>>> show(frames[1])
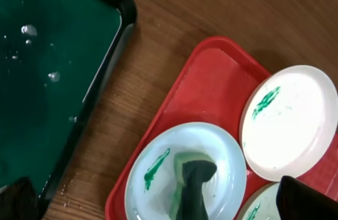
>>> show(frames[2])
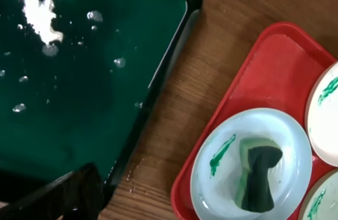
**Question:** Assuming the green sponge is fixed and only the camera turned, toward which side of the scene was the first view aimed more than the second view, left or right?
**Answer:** right

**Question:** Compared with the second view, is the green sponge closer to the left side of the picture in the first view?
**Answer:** yes

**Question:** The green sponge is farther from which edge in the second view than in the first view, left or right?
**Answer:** left

